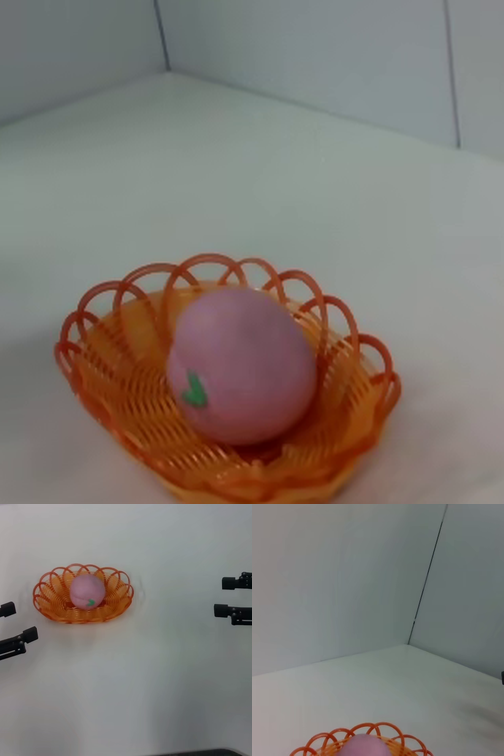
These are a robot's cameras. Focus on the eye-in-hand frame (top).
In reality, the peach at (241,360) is 62 millimeters wide.
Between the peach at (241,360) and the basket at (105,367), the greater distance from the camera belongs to the basket.
